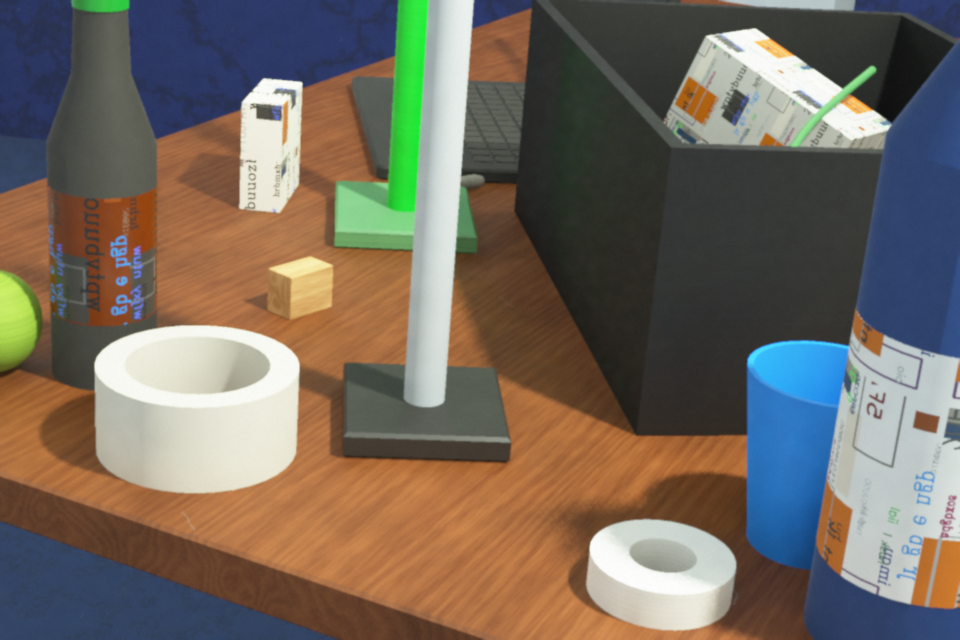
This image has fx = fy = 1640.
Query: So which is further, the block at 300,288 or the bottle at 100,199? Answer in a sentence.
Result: As for the block at 300,288 and the bottle at 100,199, the farther away is the block.
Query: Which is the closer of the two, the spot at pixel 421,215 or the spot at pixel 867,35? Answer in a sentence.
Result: Between the spot at pixel 421,215 and the spot at pixel 867,35, the one closer to the camera is the spot at pixel 421,215.
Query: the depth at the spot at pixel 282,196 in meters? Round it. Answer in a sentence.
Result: The distance between the lens and the spot at pixel 282,196 is 1.25 m.
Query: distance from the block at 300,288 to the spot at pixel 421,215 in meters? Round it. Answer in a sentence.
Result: Between the block at 300,288 and the spot at pixel 421,215, the distance is 0.20 m.
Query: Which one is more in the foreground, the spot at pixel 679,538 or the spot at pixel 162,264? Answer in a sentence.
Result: When the spot at pixel 679,538 and the spot at pixel 162,264 are compared by distance to the camera, the closer is the spot at pixel 679,538.
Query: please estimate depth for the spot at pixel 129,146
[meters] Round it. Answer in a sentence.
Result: The camera sees the spot at pixel 129,146 at a depth of 0.89 m.
